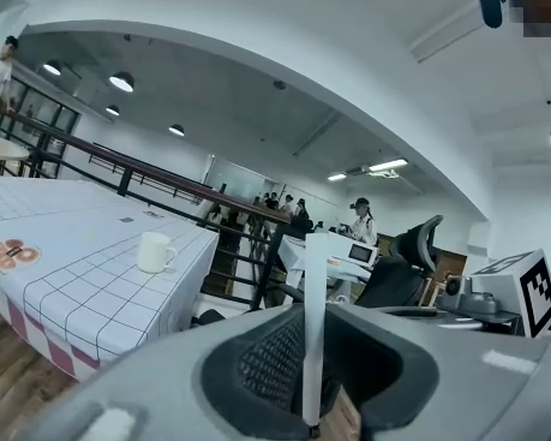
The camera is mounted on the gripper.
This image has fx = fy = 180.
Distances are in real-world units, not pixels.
Tell me the distance between the spot at 227,155 and the spot at 307,75.
I get 15.2 feet.
Check: the cup @ 154,254 nearer than 0.7 feet to camera?
No.
For my depth test, please say which of the spot at 378,296 and the thin white straw @ 311,323 is the farther object.
The spot at 378,296 lies farther out.
How far is the cup @ 154,254 to the thin white straw @ 311,323?
Approximately 1.7 feet.
Check whether the distance from the camera to the spot at 323,97 exceeds 2.5 feet.
Yes.
how about the spot at 265,67, is it farther than 2.6 feet from the camera
Yes.
Depth ordering question: the spot at 324,72 in front of the spot at 297,147 relative to the camera?
Yes.
please estimate depth for the spot at 227,155
Close to 17.9 feet.
